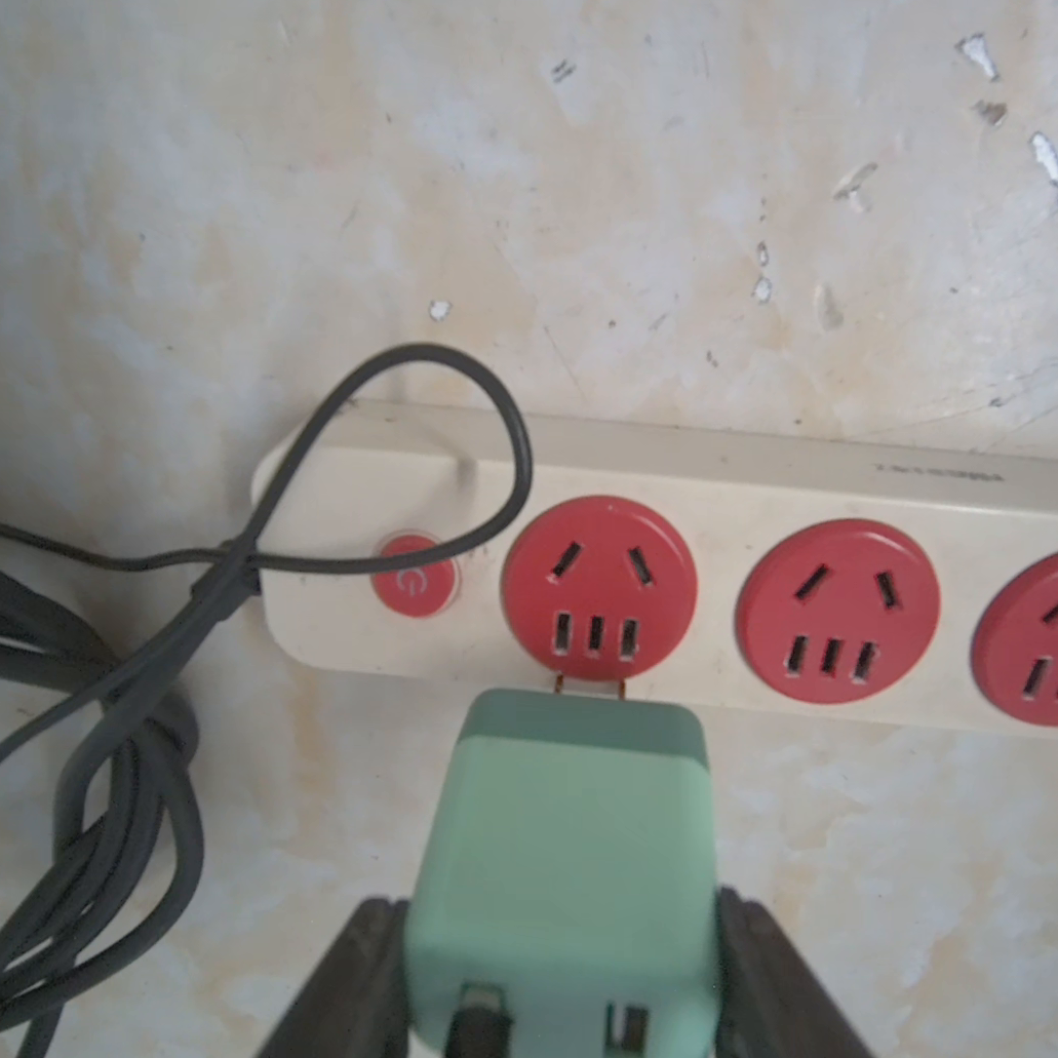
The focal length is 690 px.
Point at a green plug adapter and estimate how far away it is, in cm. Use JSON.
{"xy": [560, 912], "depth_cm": 8.4}
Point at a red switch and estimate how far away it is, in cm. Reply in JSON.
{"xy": [417, 591], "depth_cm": 13.2}
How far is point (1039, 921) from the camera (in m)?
0.197
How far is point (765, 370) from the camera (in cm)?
14.0
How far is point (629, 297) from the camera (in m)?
0.136
